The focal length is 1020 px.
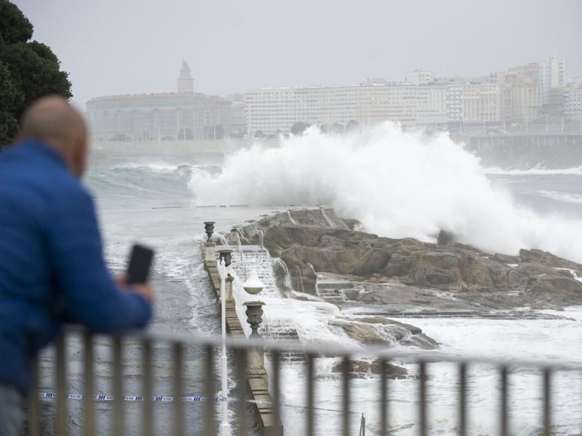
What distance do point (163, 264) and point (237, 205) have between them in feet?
94.6

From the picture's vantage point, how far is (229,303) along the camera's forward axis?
20.0m

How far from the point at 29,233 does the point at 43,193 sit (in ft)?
0.37

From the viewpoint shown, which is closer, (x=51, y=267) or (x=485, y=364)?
(x=51, y=267)

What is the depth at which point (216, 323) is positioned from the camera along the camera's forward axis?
19577 millimetres

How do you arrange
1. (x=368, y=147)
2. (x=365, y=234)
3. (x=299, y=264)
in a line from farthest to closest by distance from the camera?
1. (x=368, y=147)
2. (x=365, y=234)
3. (x=299, y=264)

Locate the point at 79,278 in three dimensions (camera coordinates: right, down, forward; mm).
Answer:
(-575, 164, 2790)

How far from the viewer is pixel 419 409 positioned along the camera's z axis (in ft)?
12.6

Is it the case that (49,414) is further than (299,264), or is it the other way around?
(299,264)

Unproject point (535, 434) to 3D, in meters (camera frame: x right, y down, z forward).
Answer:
(2.97, 2.63, 12.37)

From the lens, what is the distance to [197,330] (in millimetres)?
19005

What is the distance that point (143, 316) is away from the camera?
2.95m

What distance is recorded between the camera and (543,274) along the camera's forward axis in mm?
32331

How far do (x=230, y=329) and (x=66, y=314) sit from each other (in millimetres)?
15369

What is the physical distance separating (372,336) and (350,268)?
11.0 metres

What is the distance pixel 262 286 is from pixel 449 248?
973 inches

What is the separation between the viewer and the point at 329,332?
21.2 m

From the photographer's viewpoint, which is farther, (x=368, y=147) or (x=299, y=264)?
(x=368, y=147)

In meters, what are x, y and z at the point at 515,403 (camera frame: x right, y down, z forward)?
(2.61, 2.16, 11.86)

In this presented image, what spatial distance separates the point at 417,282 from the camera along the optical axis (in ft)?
102

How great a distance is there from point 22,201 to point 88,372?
1.32m

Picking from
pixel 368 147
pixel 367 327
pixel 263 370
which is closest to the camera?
pixel 263 370

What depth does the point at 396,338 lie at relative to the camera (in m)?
21.8
